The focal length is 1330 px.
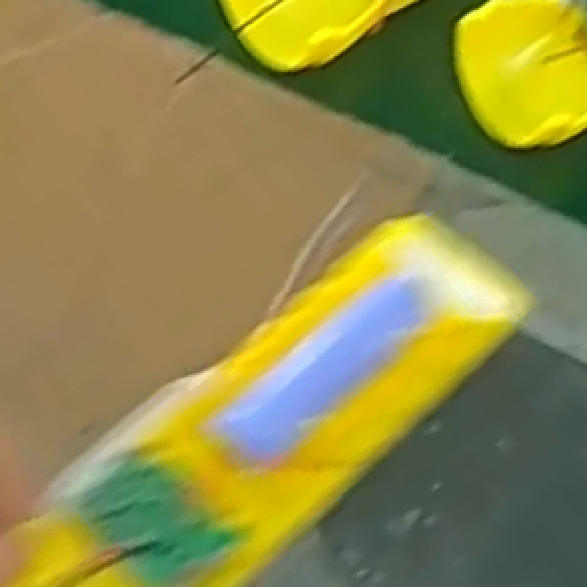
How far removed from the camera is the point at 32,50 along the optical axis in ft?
1.342

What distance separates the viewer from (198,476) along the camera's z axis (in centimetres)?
30.8

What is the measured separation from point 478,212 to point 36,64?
143 mm

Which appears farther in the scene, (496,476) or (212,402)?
(496,476)

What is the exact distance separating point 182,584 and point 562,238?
16.6 centimetres

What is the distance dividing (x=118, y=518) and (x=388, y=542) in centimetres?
8.5

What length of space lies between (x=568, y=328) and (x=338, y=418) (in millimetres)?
95

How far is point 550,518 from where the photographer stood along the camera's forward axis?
0.363 metres

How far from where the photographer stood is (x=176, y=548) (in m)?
0.299

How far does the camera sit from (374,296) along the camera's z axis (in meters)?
0.332

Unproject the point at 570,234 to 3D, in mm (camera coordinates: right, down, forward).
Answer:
(83, -18, 398)

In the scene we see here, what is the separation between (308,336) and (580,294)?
10.1cm

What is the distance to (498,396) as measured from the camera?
37.7 centimetres

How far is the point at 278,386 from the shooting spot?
0.318m

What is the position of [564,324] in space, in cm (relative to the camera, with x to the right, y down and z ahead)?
(7.9, 0.9, 38.6)

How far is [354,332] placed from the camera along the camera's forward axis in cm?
32.7

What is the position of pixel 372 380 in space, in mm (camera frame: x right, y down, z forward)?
(19, 21, 328)

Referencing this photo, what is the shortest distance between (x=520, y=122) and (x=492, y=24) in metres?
0.034

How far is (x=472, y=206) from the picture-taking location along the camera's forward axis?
0.399 m
